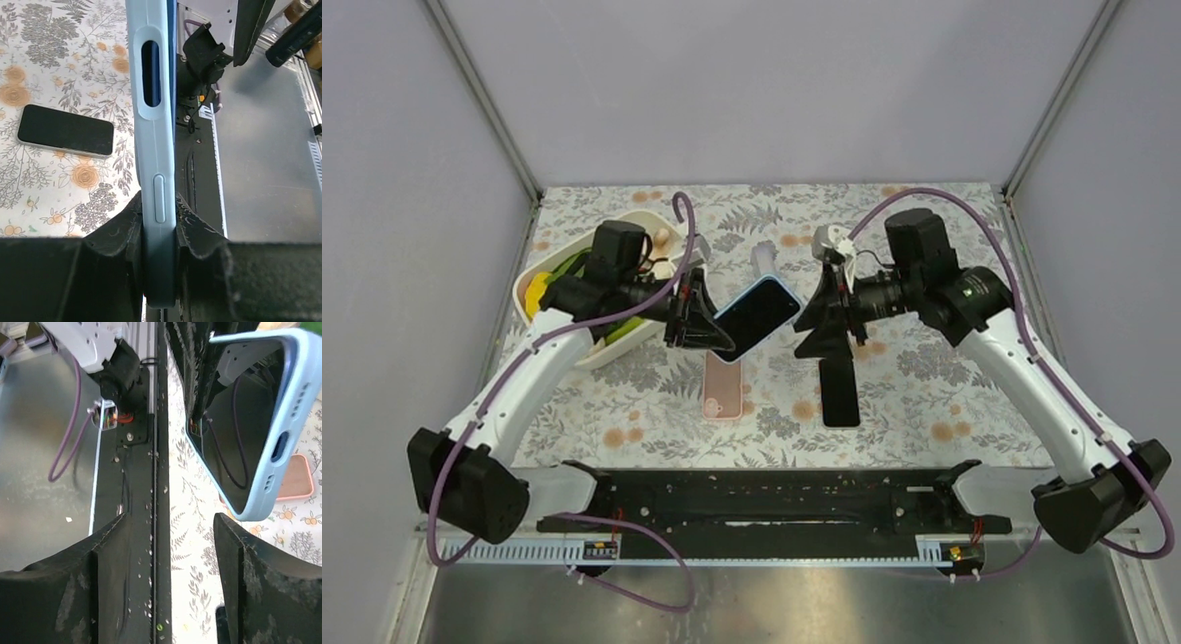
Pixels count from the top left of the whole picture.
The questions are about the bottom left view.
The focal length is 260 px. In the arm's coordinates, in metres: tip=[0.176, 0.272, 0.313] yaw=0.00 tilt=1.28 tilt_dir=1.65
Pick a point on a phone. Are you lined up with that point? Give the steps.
Phone: at (238, 422)
Going straight down, the gripper lands at: (221, 568)
Gap right in the image ~ 0.042 m
Gap up in the image ~ 0.038 m
Image right, in the arm's axes = (cos(yaw), sin(yaw)) = (cos(0.00), sin(0.00)) = (1.000, 0.000)
Image up, in the arm's axes = (-sin(yaw), cos(yaw)) = (0.000, 1.000)
Move = gap right * image right + gap up * image up = 0.042 * (1.000, 0.000) + 0.038 * (0.000, 1.000) = (0.042, 0.038) m
Target = tip + move = (0.176, 0.272) + (0.042, 0.038) = (0.218, 0.310) m
Length of the move = sqrt(0.042**2 + 0.038**2) = 0.057 m
Lined up (within 0.02 m)? 0.057 >= 0.02, so no
